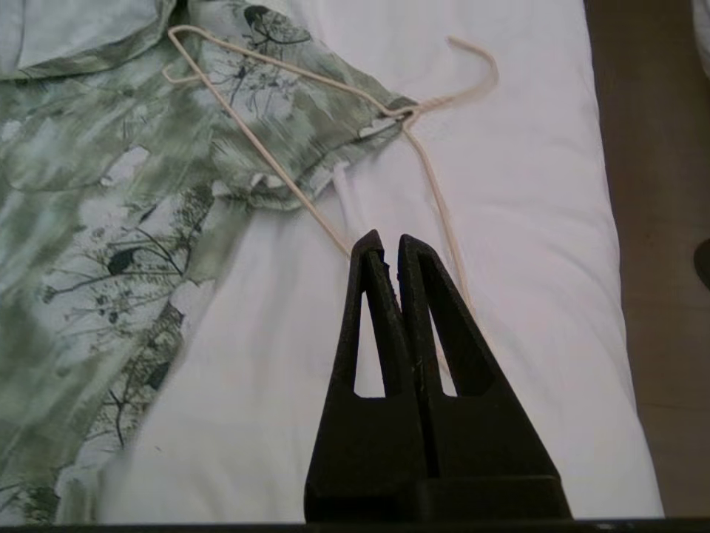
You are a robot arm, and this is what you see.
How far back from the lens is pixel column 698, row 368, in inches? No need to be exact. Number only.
32

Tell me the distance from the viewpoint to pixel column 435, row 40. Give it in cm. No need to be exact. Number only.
44

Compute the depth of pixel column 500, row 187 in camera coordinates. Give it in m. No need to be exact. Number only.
0.36

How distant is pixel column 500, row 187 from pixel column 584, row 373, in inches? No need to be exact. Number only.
6

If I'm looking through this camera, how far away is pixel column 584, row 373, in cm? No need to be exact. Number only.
30

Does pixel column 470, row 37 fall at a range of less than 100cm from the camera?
Yep.

